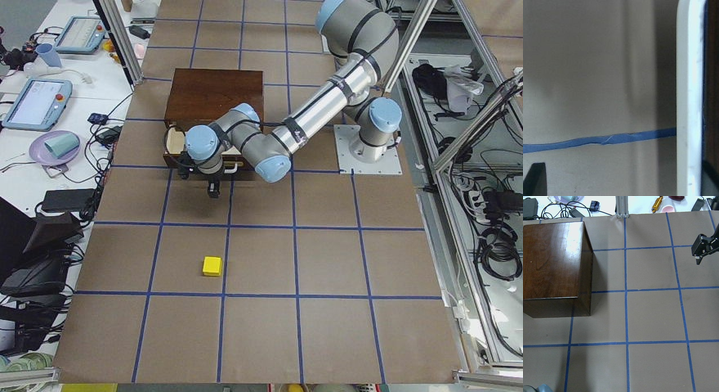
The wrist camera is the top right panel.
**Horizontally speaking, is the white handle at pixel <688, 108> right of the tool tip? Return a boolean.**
True

